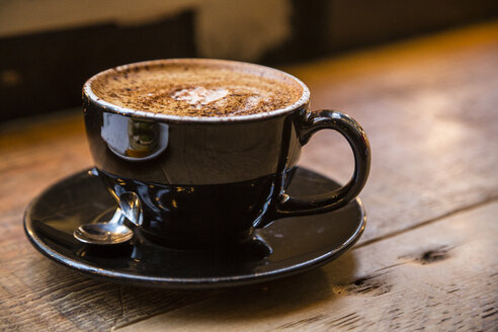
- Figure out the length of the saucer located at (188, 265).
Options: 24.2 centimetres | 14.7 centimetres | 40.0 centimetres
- 14.7 centimetres
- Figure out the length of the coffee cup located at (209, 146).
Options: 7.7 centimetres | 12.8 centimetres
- 12.8 centimetres
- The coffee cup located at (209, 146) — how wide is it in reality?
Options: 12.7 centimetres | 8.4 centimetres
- 8.4 centimetres
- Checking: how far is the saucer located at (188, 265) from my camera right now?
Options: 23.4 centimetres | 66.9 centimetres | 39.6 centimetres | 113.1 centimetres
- 39.6 centimetres
